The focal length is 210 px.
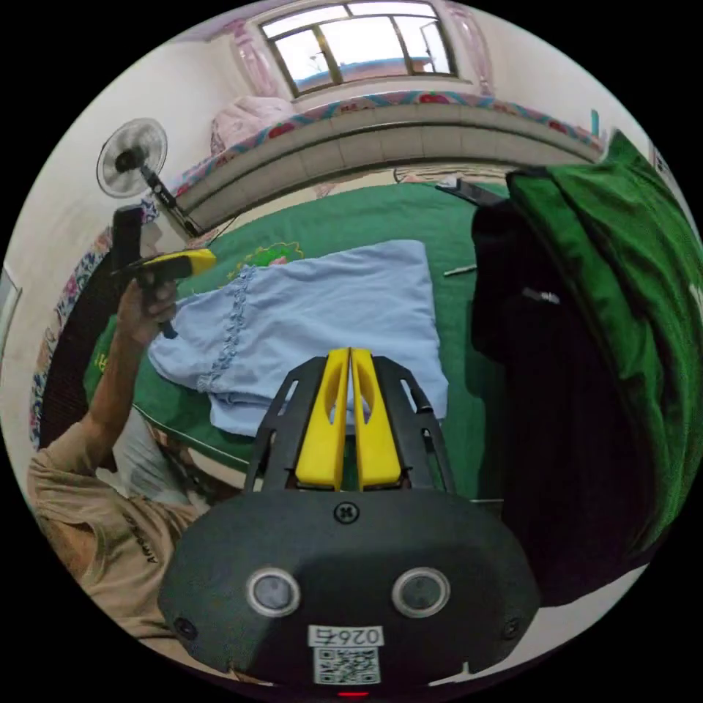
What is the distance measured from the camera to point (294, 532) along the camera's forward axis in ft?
0.130

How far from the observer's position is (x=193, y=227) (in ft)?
3.864

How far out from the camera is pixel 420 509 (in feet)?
0.146

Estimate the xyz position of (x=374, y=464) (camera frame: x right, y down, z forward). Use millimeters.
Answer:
(7, 36, 64)

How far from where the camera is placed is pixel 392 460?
0.065 m

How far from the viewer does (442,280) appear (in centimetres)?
35.5

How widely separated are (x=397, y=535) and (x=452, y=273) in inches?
16.45

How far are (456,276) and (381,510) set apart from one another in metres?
0.411

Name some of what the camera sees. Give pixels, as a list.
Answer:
- pants [322,322]

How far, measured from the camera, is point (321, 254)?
0.535 metres

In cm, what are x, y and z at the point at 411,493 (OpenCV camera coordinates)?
(1.6, 3.7, 4.8)

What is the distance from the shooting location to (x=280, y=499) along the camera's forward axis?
0.047m

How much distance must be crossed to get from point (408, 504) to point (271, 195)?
1899 mm

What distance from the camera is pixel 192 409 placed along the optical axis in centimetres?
40.7
